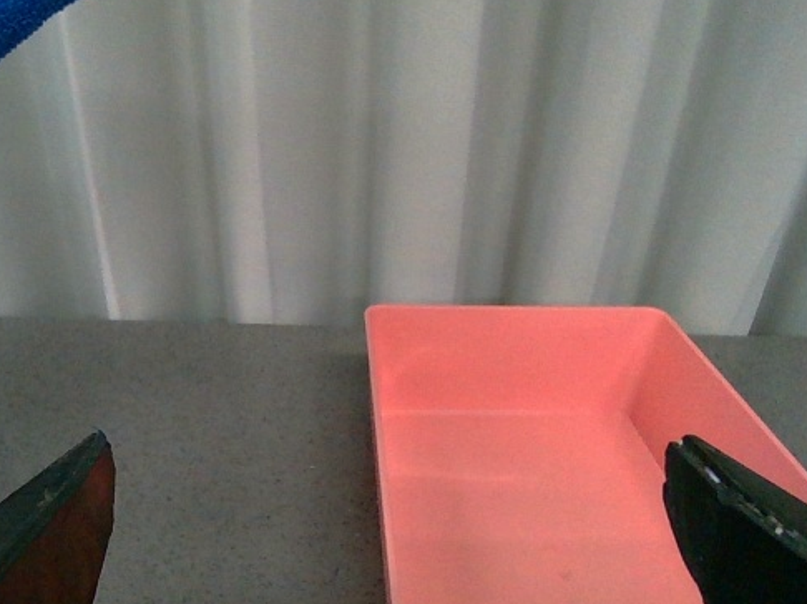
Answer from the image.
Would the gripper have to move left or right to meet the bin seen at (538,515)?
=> right
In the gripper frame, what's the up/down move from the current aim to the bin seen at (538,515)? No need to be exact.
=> 12in down
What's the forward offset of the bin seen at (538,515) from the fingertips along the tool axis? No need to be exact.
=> 10in
